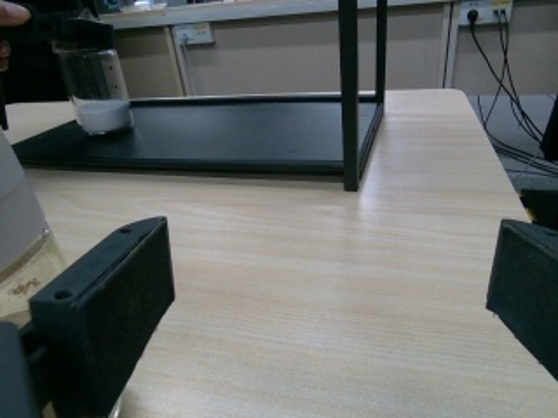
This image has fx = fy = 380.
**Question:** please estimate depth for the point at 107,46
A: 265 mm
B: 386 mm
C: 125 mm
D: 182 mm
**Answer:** B: 386 mm

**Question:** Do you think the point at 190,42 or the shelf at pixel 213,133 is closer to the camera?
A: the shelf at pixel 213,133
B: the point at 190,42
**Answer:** A: the shelf at pixel 213,133

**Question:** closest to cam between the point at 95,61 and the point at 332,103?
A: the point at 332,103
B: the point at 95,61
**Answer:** B: the point at 95,61

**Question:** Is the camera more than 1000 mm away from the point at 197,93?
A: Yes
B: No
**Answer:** A: Yes

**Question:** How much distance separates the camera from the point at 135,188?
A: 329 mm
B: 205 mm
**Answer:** A: 329 mm

